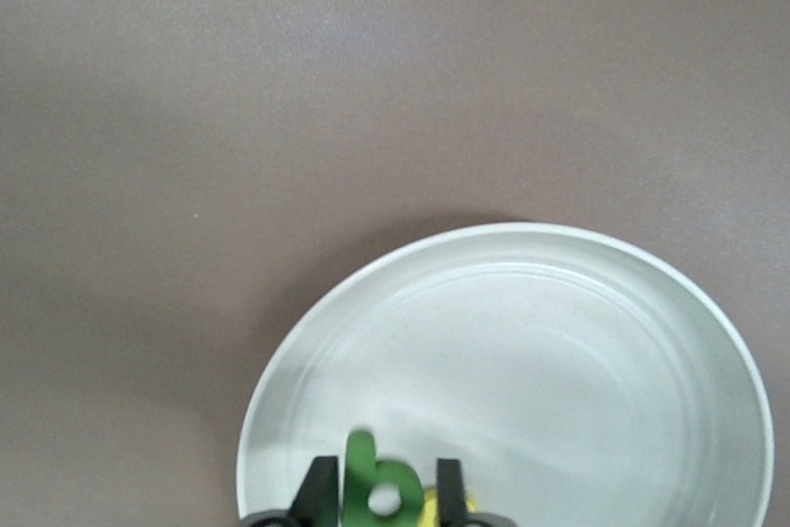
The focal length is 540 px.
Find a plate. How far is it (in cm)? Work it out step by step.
Pixel: (541, 355)
Edges: (281, 343), (772, 451)
Span in pixels = √((772 − 281)² + (451 − 343)²) = 503 px
Actual span ≈ 18.3 cm
Depth = focal length × actual span ÷ span in pixels = 540 × 18.3 ÷ 503 = 19.6 cm
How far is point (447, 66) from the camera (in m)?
0.190
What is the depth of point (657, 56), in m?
0.193
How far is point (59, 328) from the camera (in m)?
0.205
